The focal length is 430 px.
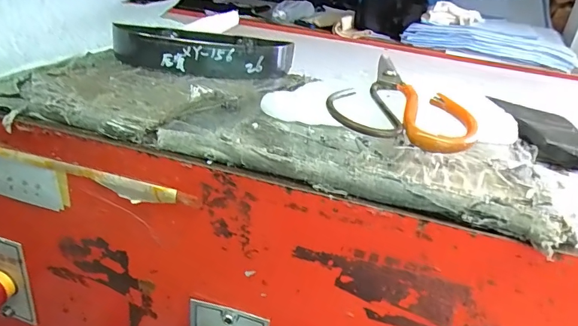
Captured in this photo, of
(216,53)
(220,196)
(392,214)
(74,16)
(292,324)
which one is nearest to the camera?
(392,214)

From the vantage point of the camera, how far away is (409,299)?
265 millimetres

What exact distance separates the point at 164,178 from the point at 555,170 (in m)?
0.30

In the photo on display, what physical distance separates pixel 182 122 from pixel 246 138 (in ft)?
0.17

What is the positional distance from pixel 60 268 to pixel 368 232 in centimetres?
25.3

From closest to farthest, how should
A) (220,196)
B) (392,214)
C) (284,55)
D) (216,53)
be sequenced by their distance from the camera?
(392,214) → (220,196) → (216,53) → (284,55)

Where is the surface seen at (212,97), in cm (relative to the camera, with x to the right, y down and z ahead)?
(-5.0, -4.3, 28.2)

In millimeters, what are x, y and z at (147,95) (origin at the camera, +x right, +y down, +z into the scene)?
(-108, -52, 328)

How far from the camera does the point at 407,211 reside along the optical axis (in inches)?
9.63

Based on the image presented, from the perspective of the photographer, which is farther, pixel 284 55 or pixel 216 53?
pixel 284 55

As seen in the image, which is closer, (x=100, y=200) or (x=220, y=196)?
(x=220, y=196)

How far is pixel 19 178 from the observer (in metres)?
0.31

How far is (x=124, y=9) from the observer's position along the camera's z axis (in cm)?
60.5

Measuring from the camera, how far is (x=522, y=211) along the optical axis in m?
0.23

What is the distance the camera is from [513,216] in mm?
227

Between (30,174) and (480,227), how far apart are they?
296mm

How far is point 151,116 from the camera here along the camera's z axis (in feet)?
0.96

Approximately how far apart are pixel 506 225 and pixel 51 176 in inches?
11.56

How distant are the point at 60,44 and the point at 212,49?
0.21 metres

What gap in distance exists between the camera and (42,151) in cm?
29.7

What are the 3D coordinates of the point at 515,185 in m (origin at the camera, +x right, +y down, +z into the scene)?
(0.135, 0.013, 0.255)

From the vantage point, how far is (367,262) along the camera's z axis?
26.2 centimetres
